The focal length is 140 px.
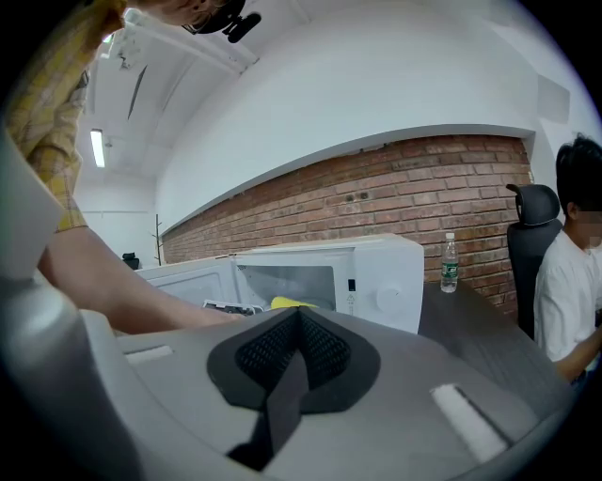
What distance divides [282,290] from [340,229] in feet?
1.353

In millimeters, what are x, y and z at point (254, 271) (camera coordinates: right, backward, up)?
(-164, -462, -113)

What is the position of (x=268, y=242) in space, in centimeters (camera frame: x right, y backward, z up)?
(-23.2, -95.2, -3.5)

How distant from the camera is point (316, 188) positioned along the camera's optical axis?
29.94 inches

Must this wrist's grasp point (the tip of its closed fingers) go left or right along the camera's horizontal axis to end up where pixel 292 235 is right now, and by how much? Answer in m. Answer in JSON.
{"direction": "left", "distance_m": 0.057}

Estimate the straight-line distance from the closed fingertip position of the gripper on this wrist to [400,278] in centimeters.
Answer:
15.0

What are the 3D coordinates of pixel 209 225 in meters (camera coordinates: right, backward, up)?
(-0.984, -1.339, 0.125)

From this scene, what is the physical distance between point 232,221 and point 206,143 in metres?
0.893

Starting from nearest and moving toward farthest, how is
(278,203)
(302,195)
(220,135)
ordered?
(302,195)
(278,203)
(220,135)

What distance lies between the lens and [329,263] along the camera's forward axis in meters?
0.250

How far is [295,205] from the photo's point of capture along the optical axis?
0.830m

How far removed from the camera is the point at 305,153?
63.8cm

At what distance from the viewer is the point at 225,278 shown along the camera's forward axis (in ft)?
1.172

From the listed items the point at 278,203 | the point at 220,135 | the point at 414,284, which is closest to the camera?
the point at 414,284

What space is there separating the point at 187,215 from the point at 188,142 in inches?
41.04

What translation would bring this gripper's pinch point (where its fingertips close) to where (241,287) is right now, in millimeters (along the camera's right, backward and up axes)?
(-175, -283, -97)

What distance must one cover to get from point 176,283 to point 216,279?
0.341ft

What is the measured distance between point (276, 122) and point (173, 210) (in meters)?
2.013

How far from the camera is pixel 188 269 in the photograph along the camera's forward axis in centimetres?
27.9

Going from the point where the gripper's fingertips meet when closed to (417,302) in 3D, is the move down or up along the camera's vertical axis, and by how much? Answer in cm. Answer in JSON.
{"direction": "down", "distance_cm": 3.8}

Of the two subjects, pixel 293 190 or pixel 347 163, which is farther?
pixel 293 190

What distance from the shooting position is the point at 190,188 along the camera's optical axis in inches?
50.88

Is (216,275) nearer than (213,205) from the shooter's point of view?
Yes

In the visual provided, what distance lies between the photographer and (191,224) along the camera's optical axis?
1594 mm

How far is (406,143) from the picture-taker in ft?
1.690

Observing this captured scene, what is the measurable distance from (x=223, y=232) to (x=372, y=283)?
4.333 ft

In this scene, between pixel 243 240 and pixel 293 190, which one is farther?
pixel 243 240
